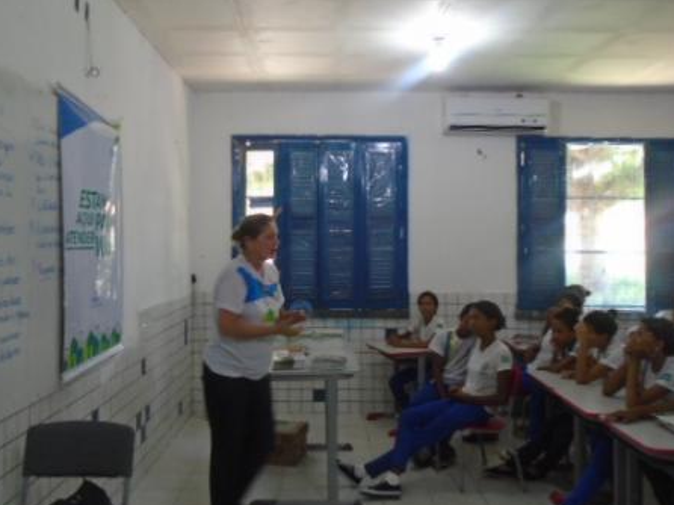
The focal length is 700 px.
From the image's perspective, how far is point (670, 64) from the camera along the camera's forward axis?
17.2 feet

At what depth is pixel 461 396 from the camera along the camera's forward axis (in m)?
4.04

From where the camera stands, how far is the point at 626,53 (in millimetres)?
4945

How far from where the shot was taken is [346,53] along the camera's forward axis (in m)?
4.91

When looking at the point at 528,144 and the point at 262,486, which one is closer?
the point at 262,486

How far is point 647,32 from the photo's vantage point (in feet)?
14.6

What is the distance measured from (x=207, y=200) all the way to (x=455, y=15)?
9.28ft

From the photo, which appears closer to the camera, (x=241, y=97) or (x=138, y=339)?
(x=138, y=339)

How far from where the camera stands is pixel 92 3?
11.3 feet

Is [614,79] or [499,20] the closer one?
[499,20]

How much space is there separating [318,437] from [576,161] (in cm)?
329

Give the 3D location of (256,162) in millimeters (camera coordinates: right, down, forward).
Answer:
(-710, -789, 6136)

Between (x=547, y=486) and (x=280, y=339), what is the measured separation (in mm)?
2065

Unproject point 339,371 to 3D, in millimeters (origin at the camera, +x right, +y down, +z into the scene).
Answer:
(11, 637, 3793)

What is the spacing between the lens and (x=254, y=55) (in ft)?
16.1

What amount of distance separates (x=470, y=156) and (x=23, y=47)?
426 centimetres

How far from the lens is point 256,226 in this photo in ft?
11.1

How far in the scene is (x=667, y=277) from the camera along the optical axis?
6220mm

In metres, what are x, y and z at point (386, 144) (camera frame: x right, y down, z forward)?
(0.43, -0.95, 6.14)

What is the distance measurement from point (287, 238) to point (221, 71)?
1533mm

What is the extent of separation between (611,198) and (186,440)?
4141 millimetres
